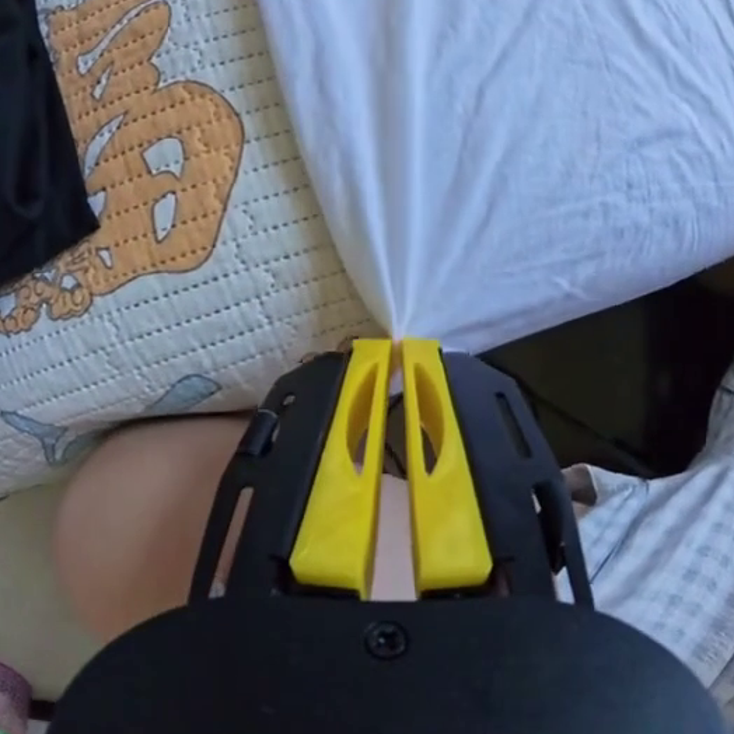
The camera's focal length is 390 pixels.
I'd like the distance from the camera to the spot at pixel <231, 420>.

I'd estimate 0.174 m.

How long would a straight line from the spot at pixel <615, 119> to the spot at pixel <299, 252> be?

Looks like 0.188 m.

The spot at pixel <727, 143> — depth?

Roughly 0.183 m.

